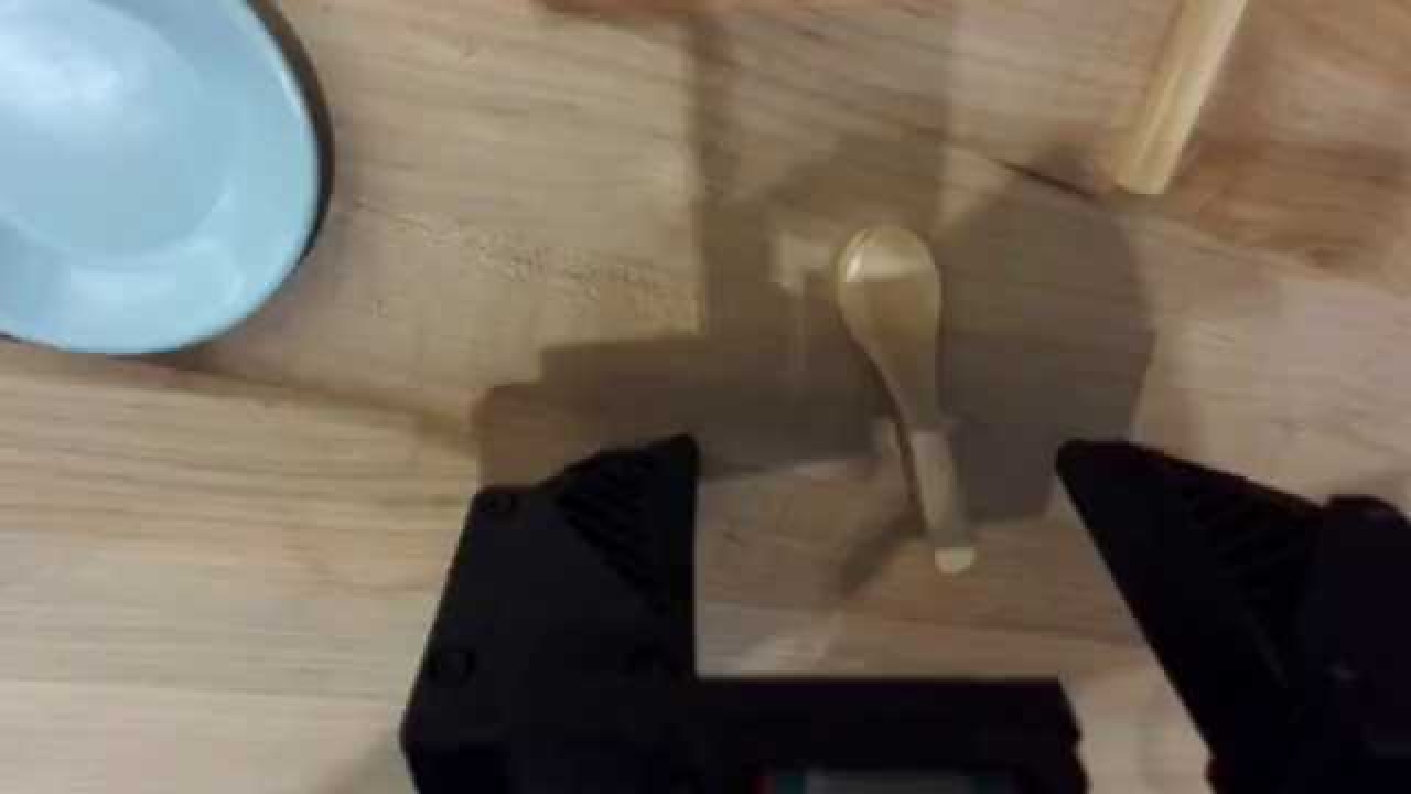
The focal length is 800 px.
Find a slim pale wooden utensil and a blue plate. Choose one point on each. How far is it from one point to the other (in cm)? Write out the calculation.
Slim pale wooden utensil: at (1193, 40), depth ~ 18.4 cm
Blue plate: at (159, 142), depth ~ 14.8 cm
Gap in the image plane ~ 21.5 cm
Depth gap = 18.4 - 14.8 = 3.6 cm
Straight-line distance = sqrt(gap in the image plane**2 + depth gap**2) = sqrt(21.5**2 + 3.6**2) = 21.8 cm
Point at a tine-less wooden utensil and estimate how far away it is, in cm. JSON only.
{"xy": [889, 279], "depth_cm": 19.6}
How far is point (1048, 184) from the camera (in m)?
0.195
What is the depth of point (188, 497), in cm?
18.4
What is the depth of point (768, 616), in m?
0.240
